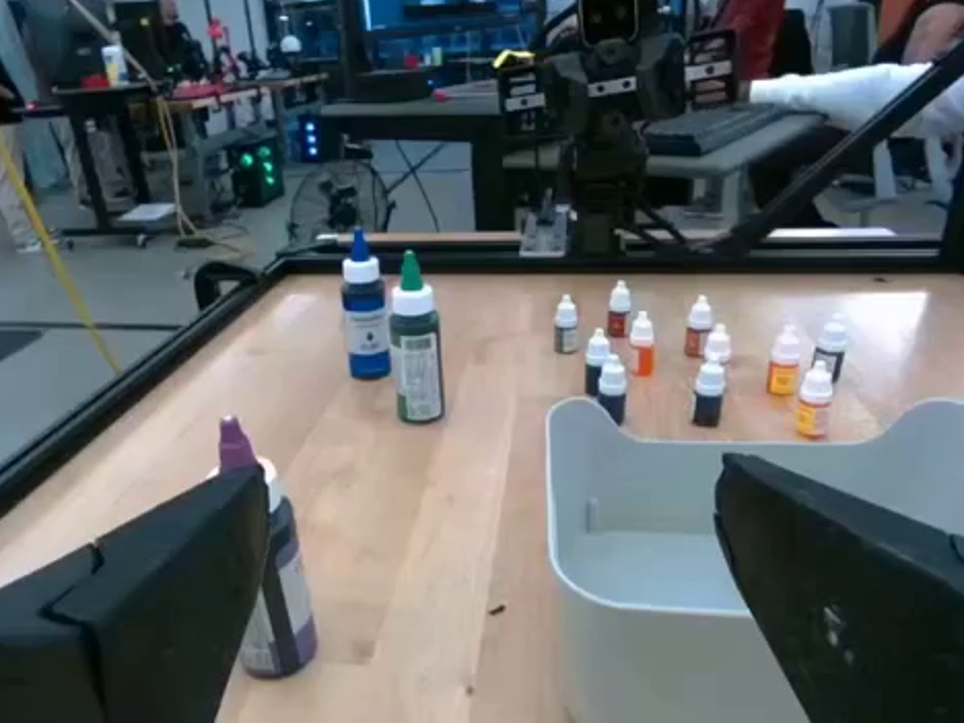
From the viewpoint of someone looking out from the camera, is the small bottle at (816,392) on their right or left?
Right.
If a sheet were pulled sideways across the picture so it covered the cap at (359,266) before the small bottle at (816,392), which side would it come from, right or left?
Left.
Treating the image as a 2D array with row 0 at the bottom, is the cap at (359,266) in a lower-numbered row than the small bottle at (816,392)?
No.
